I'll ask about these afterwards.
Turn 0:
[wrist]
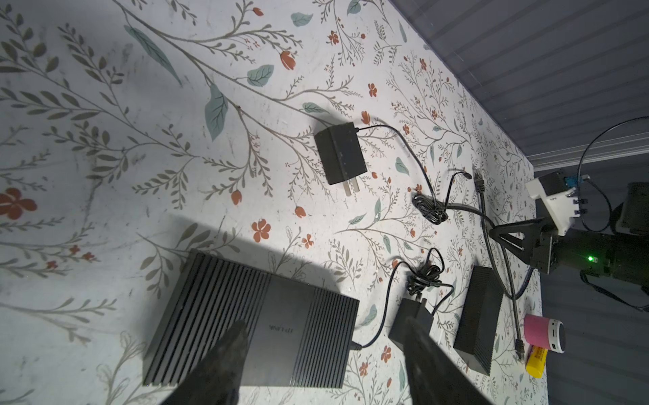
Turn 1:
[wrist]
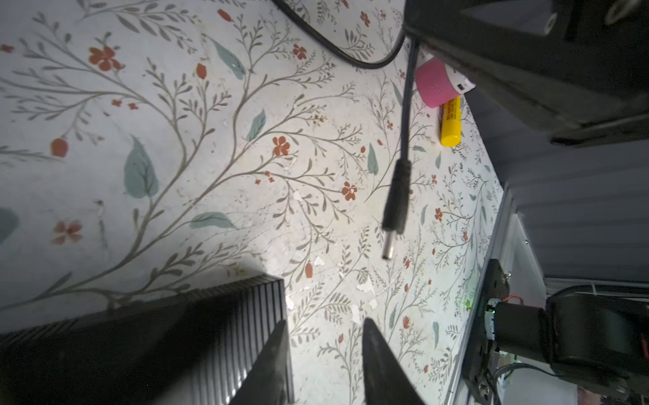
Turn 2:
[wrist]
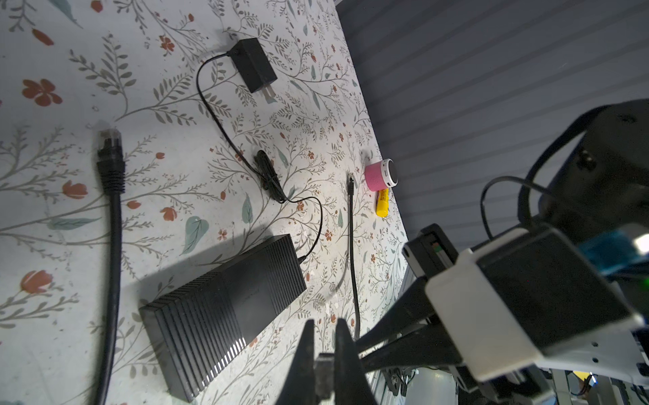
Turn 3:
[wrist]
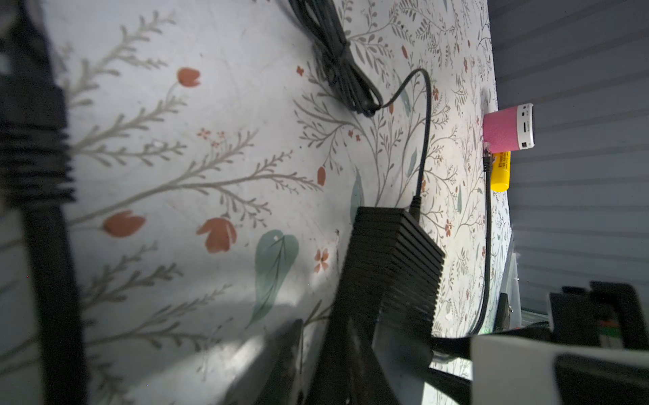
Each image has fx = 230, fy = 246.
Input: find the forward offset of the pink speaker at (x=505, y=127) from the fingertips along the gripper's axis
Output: 28.3 centimetres.
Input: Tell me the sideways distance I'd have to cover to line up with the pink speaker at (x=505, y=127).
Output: 27.3 centimetres to the right or so.
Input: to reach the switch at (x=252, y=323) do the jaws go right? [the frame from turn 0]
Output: No.
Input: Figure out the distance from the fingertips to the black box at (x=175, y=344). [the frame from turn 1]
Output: approx 6.7 centimetres
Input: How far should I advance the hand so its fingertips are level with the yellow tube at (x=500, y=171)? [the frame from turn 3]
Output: Around 29.0 centimetres forward.
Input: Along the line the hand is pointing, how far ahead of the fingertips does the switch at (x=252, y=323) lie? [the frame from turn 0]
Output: I'd say 4.2 centimetres.
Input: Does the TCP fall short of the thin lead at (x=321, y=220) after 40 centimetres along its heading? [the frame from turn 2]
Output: No.
